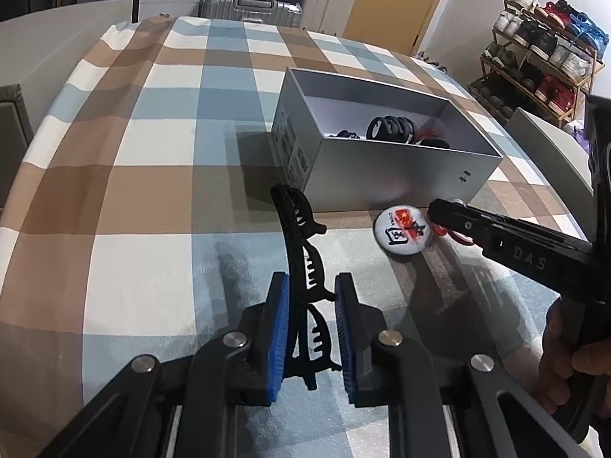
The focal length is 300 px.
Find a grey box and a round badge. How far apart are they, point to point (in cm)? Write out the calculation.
Grey box: at (340, 173), depth: about 18.6 cm
Round badge: at (402, 230), depth: about 20.7 cm
Gap across the image: about 6.0 cm
Depth gap = 20.7 - 18.6 = 2.1 cm
Distance = sqrt(gap across the image^2 + depth gap^2) = sqrt(6.0^2 + 2.1^2) = 6.4 cm
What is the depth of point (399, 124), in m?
0.242
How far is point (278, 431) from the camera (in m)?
0.112
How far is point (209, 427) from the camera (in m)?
0.048
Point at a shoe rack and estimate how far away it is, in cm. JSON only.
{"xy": [527, 54], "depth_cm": 114.4}
